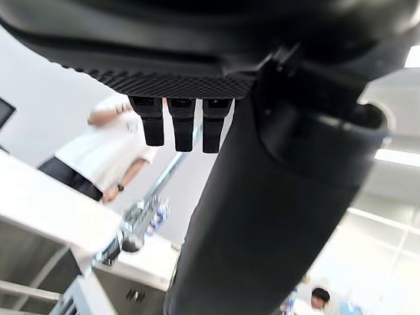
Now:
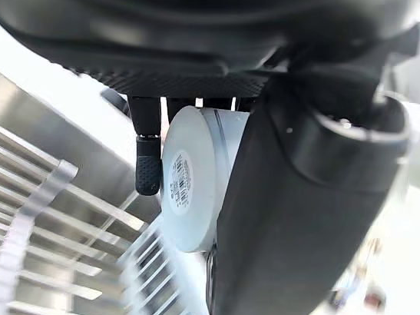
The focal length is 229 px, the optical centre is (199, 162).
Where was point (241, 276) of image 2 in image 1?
on the gripper
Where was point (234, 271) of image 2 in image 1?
on the gripper
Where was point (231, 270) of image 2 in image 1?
on the gripper
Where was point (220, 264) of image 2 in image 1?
on the gripper
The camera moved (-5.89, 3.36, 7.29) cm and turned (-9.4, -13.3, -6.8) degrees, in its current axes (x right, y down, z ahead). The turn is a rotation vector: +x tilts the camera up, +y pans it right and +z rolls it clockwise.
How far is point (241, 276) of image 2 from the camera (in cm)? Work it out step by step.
Same point in image 1: it moves with the camera, so can't triangulate
Depth ≈ 6.1 cm
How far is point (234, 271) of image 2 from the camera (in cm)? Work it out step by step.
Same point in image 1: it moves with the camera, so can't triangulate
Depth ≈ 6.2 cm
